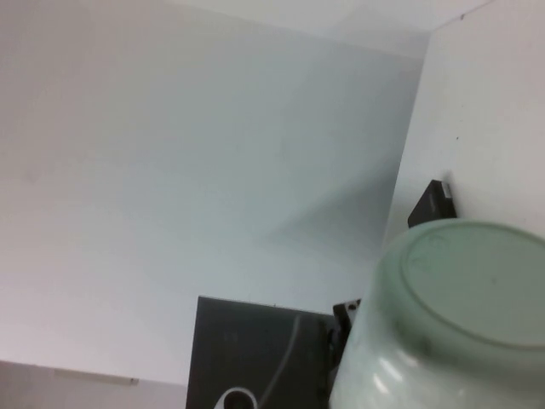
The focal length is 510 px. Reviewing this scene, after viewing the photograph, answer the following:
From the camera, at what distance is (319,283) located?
127.3cm

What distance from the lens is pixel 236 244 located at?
1230 millimetres

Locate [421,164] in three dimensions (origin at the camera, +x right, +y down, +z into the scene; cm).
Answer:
(33.2, -9.8, 109.8)

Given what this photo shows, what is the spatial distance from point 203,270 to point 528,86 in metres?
0.778

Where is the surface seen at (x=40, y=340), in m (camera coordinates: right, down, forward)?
(-0.519, 0.300, 1.197)

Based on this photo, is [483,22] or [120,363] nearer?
[483,22]

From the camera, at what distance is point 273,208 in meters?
1.234

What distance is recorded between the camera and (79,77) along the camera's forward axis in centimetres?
113.8

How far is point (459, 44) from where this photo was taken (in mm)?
1027

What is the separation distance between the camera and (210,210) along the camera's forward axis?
121.2 centimetres

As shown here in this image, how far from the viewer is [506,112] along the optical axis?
2.650 ft

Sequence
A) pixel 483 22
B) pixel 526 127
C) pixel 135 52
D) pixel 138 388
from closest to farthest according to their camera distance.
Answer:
1. pixel 526 127
2. pixel 483 22
3. pixel 135 52
4. pixel 138 388

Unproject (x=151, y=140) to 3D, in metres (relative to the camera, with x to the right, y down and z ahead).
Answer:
(-0.261, -0.161, 1.175)

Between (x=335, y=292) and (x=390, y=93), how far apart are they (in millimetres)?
508

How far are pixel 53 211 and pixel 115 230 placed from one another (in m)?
0.140

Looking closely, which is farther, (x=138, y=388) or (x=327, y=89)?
(x=138, y=388)

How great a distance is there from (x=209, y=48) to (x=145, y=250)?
48.8 cm

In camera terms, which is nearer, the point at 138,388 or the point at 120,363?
the point at 120,363

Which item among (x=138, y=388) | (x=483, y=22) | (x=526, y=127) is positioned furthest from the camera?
(x=138, y=388)

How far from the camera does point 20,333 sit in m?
1.189

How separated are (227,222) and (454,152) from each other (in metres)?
0.529

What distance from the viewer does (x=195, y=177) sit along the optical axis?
1.198 m

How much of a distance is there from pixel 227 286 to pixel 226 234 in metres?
0.127
